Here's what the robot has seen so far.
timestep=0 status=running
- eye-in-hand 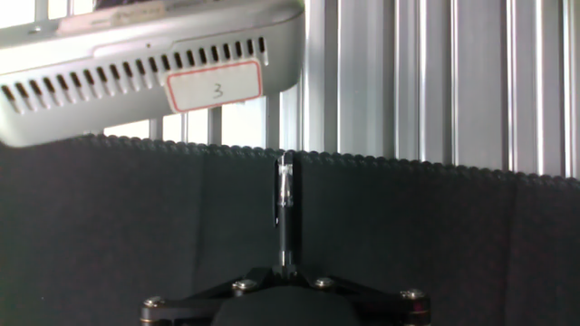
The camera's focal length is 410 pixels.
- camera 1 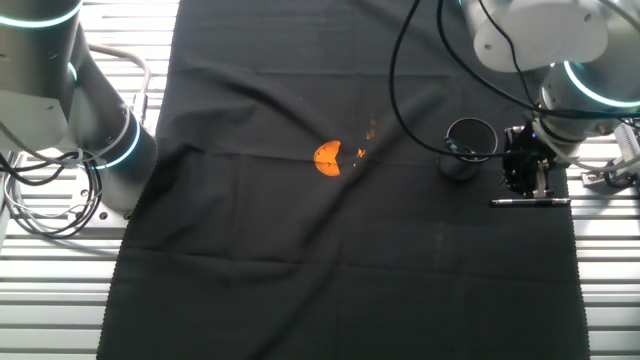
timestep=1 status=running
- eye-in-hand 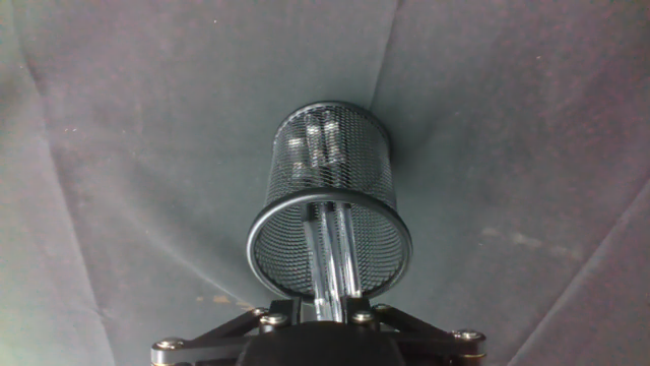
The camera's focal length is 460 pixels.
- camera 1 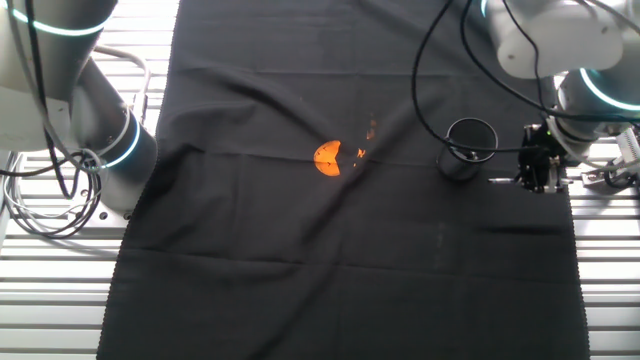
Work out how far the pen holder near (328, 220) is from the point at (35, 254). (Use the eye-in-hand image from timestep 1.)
30.4 cm
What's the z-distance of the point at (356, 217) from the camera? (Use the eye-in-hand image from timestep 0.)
27.6 cm
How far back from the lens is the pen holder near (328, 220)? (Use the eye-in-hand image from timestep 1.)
22.8 cm
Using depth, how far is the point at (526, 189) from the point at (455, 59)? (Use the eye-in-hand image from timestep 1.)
12.1 cm
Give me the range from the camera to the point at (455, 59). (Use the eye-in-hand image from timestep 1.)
27.7 cm
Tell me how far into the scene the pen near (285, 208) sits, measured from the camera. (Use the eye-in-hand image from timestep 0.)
27.4 cm
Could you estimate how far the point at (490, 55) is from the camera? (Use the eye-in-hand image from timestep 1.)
27.5 cm
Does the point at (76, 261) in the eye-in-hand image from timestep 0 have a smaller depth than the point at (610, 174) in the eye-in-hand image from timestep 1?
Yes
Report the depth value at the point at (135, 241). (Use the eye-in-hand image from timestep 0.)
27.6 cm
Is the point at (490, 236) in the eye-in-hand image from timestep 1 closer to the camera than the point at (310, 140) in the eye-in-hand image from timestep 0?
No
